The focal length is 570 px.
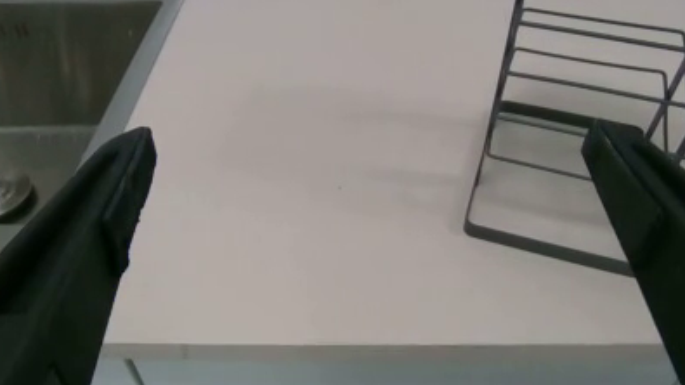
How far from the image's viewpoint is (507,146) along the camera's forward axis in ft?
1.47

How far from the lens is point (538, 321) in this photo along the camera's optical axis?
340 millimetres

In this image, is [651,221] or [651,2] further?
[651,2]

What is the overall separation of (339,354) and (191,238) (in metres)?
0.13

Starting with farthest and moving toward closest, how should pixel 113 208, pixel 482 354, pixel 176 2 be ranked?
1. pixel 176 2
2. pixel 482 354
3. pixel 113 208

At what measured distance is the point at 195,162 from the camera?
439mm

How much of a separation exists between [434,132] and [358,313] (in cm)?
17.8

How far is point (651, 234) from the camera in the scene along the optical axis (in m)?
0.11

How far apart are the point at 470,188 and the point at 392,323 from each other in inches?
5.00

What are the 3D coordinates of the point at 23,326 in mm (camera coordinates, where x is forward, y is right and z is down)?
(76, -42, 18)

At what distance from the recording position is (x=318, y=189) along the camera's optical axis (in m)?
0.42

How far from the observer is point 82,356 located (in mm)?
91

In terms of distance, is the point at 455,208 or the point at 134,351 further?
the point at 455,208

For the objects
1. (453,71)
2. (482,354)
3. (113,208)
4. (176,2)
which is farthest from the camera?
(176,2)

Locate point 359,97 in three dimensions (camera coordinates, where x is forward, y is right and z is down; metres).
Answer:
(0.496, 0.017, -0.082)

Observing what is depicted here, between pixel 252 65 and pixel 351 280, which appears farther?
pixel 252 65

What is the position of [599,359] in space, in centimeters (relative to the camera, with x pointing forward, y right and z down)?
(33.3, 14.8, 9.6)

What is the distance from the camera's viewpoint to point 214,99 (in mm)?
496

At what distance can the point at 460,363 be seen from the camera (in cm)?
33.4

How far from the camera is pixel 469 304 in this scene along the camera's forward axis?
0.35 meters

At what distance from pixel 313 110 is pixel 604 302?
0.867ft

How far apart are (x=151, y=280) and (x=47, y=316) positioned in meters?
0.30

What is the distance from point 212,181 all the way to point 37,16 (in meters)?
0.37
